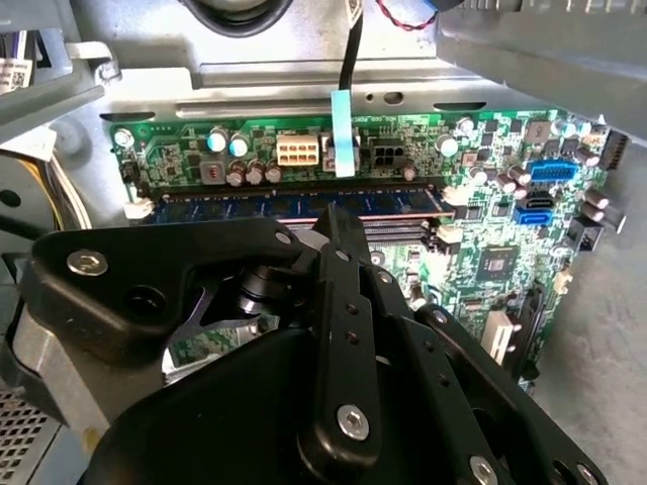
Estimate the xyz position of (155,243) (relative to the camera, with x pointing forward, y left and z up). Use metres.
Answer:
(0.083, 0.035, 0.000)

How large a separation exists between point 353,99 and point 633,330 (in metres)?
0.182

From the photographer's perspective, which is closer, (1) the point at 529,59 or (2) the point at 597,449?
(1) the point at 529,59

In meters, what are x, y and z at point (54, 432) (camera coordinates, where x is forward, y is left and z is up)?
(0.150, 0.101, -0.072)

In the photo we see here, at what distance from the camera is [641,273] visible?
0.193m

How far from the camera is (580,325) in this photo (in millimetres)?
238

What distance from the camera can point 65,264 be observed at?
2.61 inches

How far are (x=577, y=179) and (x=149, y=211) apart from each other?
0.215 metres

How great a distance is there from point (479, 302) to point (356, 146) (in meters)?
0.134

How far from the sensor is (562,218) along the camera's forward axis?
0.717 feet

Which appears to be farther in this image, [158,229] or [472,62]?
[472,62]

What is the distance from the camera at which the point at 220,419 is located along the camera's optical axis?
6.1 cm

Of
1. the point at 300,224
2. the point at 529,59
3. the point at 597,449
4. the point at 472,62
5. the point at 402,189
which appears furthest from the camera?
the point at 597,449

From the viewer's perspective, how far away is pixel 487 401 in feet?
0.312

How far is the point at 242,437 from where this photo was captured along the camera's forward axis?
60 mm

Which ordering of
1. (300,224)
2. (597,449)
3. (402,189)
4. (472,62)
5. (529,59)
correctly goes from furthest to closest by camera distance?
(597,449), (402,189), (300,224), (472,62), (529,59)

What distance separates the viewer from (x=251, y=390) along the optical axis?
69 millimetres

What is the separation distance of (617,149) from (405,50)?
11.5 cm

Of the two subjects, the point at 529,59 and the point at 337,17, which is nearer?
the point at 529,59

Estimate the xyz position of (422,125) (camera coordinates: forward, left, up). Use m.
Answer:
(0.187, -0.047, 0.054)

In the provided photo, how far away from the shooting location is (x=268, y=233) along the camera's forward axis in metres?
0.109

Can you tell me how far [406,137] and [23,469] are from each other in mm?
200

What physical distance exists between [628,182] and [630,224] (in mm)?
21
